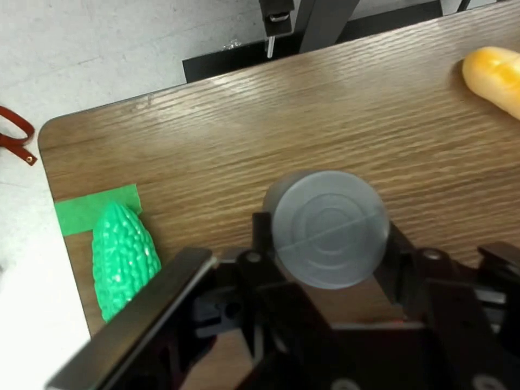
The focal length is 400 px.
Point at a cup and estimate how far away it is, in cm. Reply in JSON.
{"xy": [331, 227], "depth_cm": 14.5}
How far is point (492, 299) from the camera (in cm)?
11.6
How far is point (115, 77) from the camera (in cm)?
96.4
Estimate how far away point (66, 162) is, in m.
0.282
